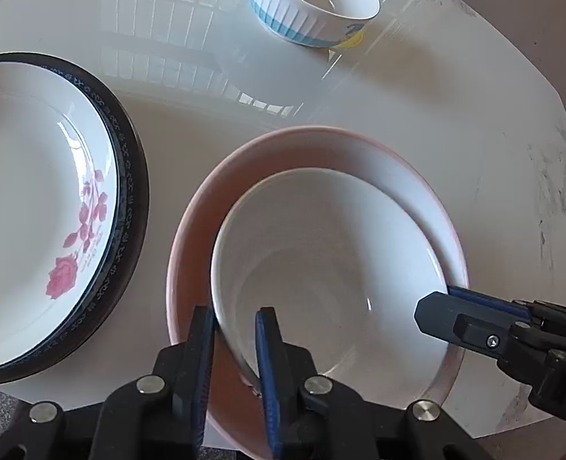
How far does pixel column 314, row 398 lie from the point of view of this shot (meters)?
0.075 m
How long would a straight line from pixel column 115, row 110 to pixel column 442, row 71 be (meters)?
0.366 m
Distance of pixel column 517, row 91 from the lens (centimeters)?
46.9 cm
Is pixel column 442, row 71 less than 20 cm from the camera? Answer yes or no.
no
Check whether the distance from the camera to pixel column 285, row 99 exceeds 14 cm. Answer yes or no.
yes
